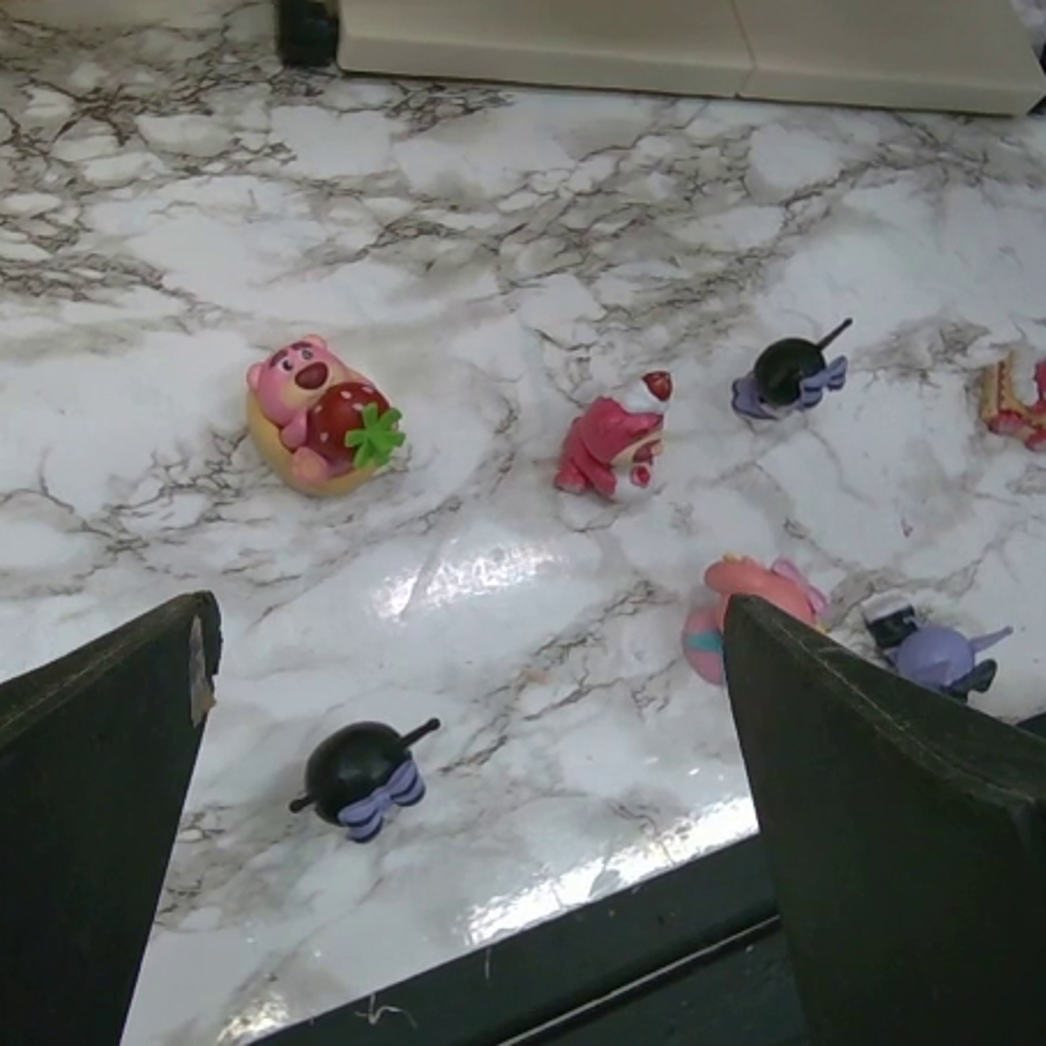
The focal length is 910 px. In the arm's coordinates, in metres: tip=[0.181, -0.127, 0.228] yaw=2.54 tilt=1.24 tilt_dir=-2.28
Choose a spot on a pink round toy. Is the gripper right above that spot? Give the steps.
Pink round toy: pixel (738, 574)
Where the gripper would land: (327, 730)
Gap right in the picture ~ 0.162 m
Gap up in the picture ~ 0.068 m
Picture right, in the arm's axes = (cos(yaw), sin(yaw)) = (cos(2.54), sin(2.54)) = (-0.824, 0.566)
Picture up, in the arm's axes = (-sin(yaw), cos(yaw)) = (-0.566, -0.824)
Move = gap right * picture right + gap up * picture up = 0.162 * (-0.824, 0.566) + 0.068 * (-0.566, -0.824) = (-0.172, 0.036) m
Target = tip + move = (0.181, -0.127) + (-0.172, 0.036) = (0.009, -0.091) m
Distance to move = sqrt((-0.172)**2 + 0.036**2) = 0.176 m
Lined up (within 0.02 m)? 0.176 >= 0.02, so no
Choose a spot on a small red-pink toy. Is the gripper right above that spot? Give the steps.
Small red-pink toy: pixel (616, 441)
Where the gripper would land: (327, 730)
Gap right in the picture ~ 0.108 m
Gap up in the picture ~ 0.119 m
Picture right, in the arm's axes = (cos(yaw), sin(yaw)) = (cos(2.54), sin(2.54)) = (-0.824, 0.566)
Picture up, in the arm's axes = (-sin(yaw), cos(yaw)) = (-0.566, -0.824)
Move = gap right * picture right + gap up * picture up = 0.108 * (-0.824, 0.566) + 0.119 * (-0.566, -0.824) = (-0.156, -0.037) m
Target = tip + move = (0.181, -0.127) + (-0.156, -0.037) = (0.025, -0.164) m
Distance to move = sqrt((-0.156)**2 + (-0.037)**2) = 0.160 m
Lined up (within 0.02 m)? 0.160 >= 0.02, so no
